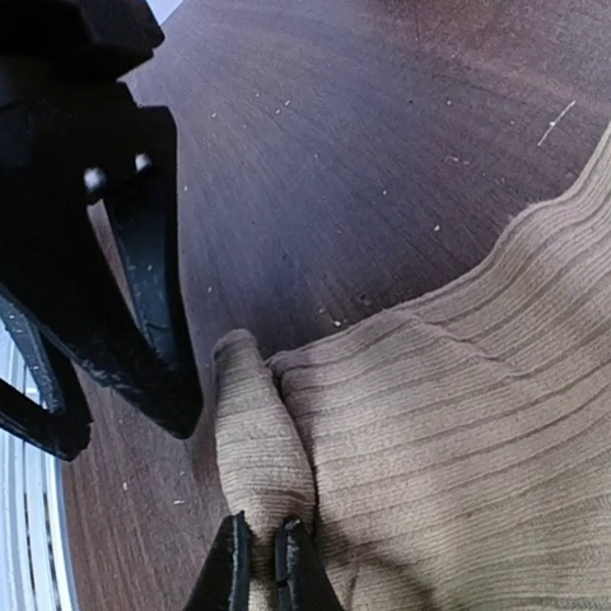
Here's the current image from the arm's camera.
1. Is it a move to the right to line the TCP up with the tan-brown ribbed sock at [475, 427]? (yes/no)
Yes
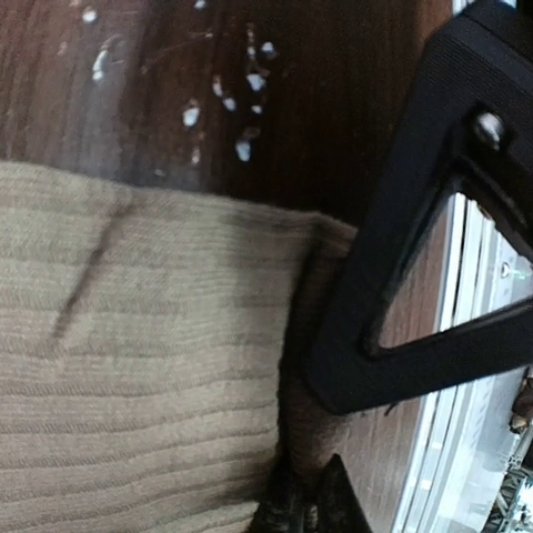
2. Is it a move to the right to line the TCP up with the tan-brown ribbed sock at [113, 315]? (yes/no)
No
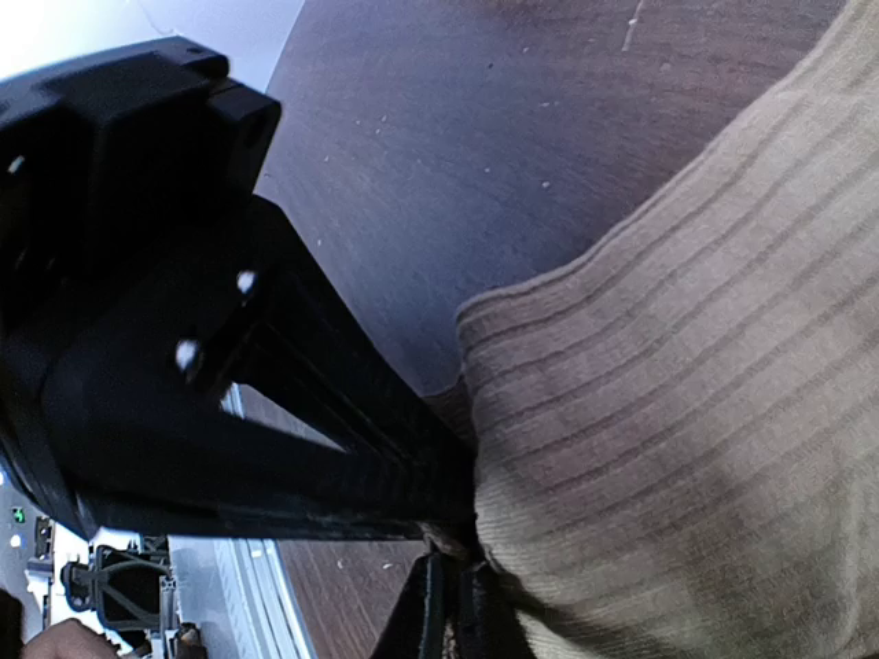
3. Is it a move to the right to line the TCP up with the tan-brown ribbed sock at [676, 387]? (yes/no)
Yes
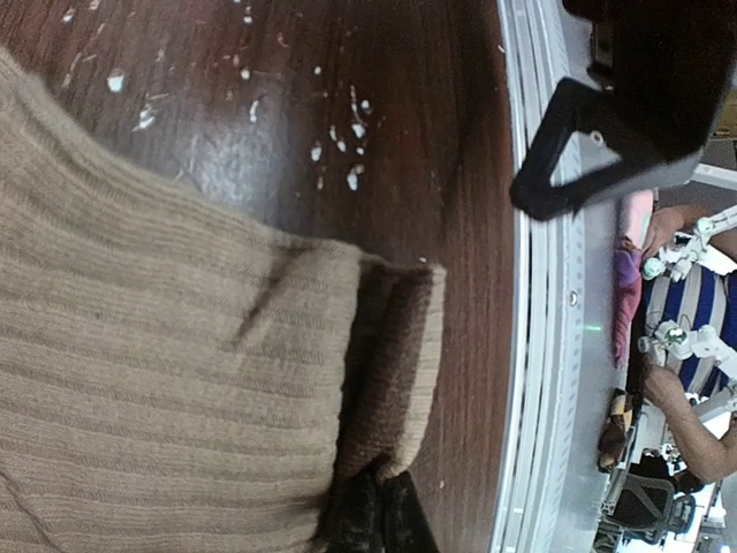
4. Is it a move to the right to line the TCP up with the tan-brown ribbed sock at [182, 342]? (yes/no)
No
